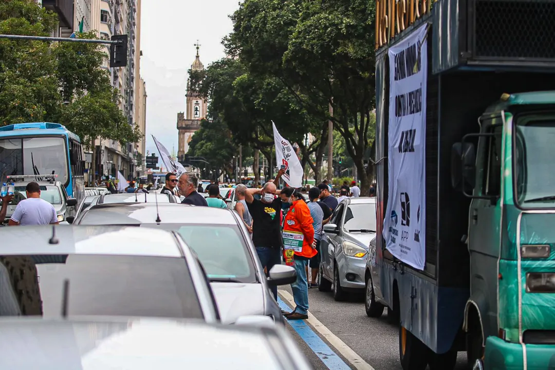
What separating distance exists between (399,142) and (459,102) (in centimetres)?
130

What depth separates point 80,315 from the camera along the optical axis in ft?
12.8

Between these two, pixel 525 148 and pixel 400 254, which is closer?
pixel 525 148

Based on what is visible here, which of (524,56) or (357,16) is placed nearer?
(524,56)

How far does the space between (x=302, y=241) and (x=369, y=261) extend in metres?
0.97

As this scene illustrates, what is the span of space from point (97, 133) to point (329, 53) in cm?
1485

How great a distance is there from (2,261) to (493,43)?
3.70m

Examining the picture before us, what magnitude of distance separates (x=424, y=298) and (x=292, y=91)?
1269 inches

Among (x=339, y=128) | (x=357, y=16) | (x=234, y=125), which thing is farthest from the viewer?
(x=234, y=125)

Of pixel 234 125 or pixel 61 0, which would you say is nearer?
pixel 61 0

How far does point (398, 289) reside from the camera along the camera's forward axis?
26.6 ft

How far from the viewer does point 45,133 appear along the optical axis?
2822 centimetres

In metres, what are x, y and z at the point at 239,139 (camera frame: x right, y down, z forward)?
(-2.51, -3.02, 57.28)

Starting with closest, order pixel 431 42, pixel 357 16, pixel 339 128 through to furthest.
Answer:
pixel 431 42 → pixel 357 16 → pixel 339 128

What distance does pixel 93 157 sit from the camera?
2067 inches

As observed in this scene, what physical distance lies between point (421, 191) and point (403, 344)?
180 cm

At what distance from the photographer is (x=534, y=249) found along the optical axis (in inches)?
217

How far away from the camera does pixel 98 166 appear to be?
68375 millimetres

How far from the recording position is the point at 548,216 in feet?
18.2

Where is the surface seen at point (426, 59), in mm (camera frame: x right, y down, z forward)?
(1168, -983, 6738)

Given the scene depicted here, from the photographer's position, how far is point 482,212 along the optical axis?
601 cm

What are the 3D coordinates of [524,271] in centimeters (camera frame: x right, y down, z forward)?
(158, 55, 550)

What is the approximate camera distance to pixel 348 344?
31.5ft
